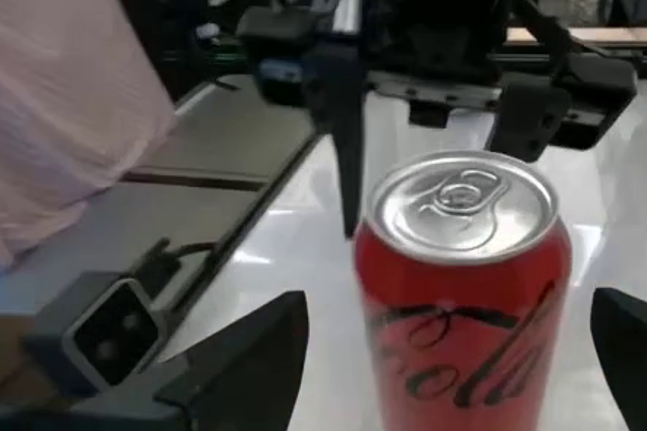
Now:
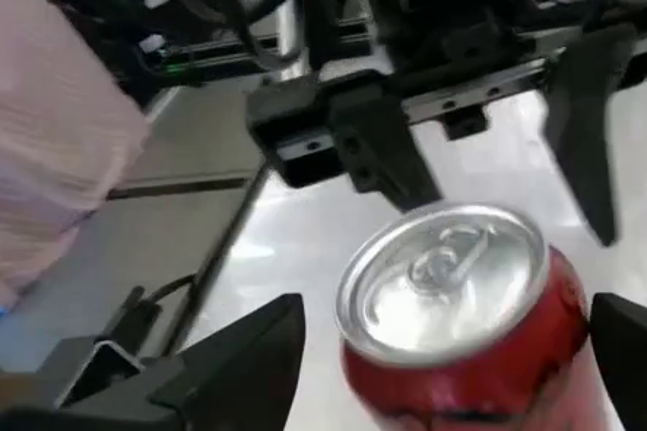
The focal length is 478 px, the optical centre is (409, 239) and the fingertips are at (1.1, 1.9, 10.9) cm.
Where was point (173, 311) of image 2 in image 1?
[191, 271]
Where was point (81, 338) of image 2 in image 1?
[102, 273]
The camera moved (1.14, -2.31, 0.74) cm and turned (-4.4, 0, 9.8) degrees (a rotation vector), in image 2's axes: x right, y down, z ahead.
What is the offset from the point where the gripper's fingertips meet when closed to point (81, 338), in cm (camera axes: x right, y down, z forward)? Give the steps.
Same point in image 1: (102, 273)
Lens distortion: small
With the camera's turn undone = (102, 273) rotated by (4.4, 0, -9.8) degrees = (111, 288)
Parallax in y = 288 - 338 = -50 px
Pixels from centre = 288 - 239 = 49 px
Depth = (focal length * move down - pixels from centre * move ahead) / parallax = (478 * (-2.31) - 49 * 0.74) / (-50) = (-1104.18 - 36.26) / (-50) = -1140.44 / (-50) = 22.8 cm
Right of the camera: about -15.8 cm
Down from the camera: about 4.8 cm
From the fingertips = (right, down, depth) - fingertips = (-15.8, 4.8, 22.8) - (1.1, 1.9, 10.9) = (-16.9, 2.9, 11.9) cm
If I closed now, would that point be between the fingertips? no
